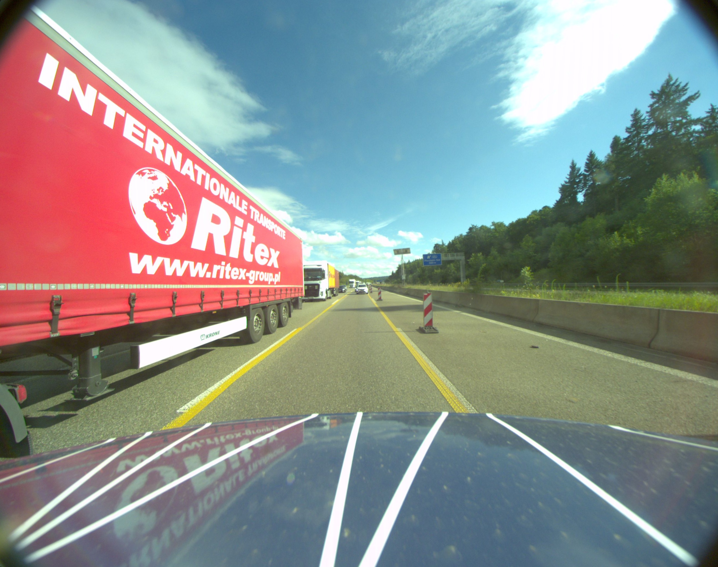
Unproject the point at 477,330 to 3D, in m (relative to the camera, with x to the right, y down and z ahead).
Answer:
(3.88, 1.46, 8.34)

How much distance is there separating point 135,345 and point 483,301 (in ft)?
43.3

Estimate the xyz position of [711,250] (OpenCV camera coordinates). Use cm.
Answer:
(3059, -309, 2197)

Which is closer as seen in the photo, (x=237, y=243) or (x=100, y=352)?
(x=100, y=352)

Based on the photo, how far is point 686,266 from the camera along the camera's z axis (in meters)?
21.3

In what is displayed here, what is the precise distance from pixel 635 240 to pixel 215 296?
38.8m

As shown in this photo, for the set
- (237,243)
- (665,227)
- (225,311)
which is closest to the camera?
(225,311)

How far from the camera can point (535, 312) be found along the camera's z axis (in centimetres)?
895

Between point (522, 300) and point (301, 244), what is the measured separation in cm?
986

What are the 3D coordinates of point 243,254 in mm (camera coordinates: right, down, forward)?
(-2828, -773, 6113)

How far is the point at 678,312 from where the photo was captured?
515 cm

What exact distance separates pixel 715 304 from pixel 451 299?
12.1m

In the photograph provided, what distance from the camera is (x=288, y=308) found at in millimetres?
10161

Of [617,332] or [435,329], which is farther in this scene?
[435,329]

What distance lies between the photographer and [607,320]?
20.8 ft

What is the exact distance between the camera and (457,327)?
29.5ft

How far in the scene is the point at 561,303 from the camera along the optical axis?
27.9ft

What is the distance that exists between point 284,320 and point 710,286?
1118 inches

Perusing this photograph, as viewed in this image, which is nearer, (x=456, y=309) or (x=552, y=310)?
(x=552, y=310)

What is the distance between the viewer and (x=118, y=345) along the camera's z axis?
344 cm

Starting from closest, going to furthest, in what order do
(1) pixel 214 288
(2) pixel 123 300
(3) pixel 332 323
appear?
(2) pixel 123 300 → (1) pixel 214 288 → (3) pixel 332 323

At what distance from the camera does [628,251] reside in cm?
2705

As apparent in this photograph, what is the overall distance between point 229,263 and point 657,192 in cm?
3563
